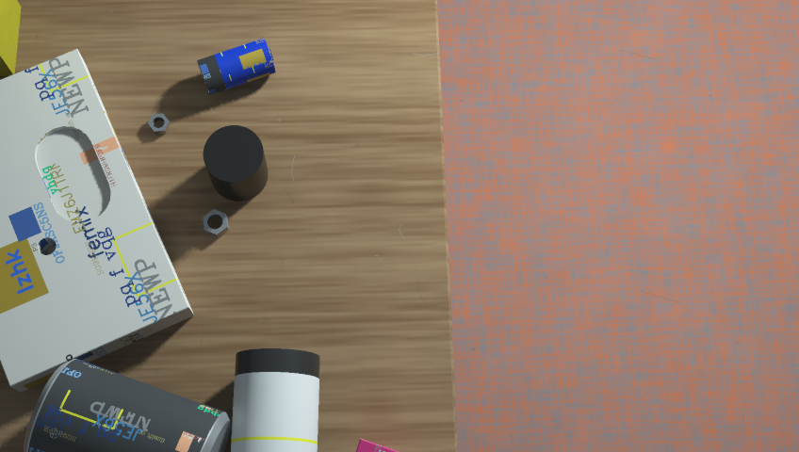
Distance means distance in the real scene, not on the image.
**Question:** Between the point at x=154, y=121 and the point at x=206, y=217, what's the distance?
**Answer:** around 83 mm

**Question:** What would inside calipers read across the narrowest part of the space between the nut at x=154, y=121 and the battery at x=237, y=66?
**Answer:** around 34 mm

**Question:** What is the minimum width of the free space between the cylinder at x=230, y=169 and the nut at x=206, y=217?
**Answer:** around 12 mm

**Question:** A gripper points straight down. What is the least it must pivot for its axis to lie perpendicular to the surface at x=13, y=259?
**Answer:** around 0 deg

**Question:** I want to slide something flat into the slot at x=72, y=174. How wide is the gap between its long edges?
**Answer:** around 40 mm

